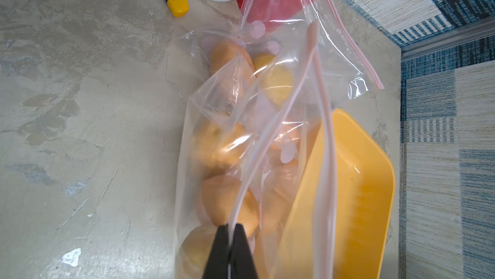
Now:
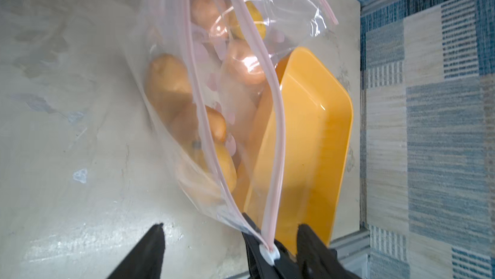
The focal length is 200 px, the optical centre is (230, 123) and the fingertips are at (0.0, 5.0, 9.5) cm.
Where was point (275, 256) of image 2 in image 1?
out of view
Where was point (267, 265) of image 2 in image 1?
out of view
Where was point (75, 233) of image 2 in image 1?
out of view
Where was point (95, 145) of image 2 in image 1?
[93, 221]
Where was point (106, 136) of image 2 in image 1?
[107, 209]
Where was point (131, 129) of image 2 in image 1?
[135, 200]
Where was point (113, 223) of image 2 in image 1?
out of view
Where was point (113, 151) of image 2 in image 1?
[112, 227]
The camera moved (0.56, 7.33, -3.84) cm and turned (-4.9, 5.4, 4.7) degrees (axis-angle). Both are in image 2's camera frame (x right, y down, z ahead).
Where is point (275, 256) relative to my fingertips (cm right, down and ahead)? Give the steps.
Match in image 1: out of view, so can't triangulate
Depth by eye ≈ 16.9 cm
Right of the camera ≈ 3.9 cm
Down from the camera ≈ 10.6 cm
From the fingertips = (right, down, depth) - fingertips = (3.9, 10.6, 16.9) - (0.0, 5.0, 9.5) = (3.9, 5.6, 7.4) cm
If I closed now, would that point be between the fingertips? no
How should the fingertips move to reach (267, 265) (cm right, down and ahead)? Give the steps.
Match in image 1: out of view, so can't triangulate
Depth by eye ≈ 16.9 cm
Right of the camera ≈ 3.2 cm
Down from the camera ≈ 11.3 cm
From the fingertips = (right, down, depth) - fingertips = (3.2, 11.3, 16.9) - (0.0, 5.0, 9.5) = (3.2, 6.3, 7.4) cm
If I closed now, would that point be between the fingertips? no
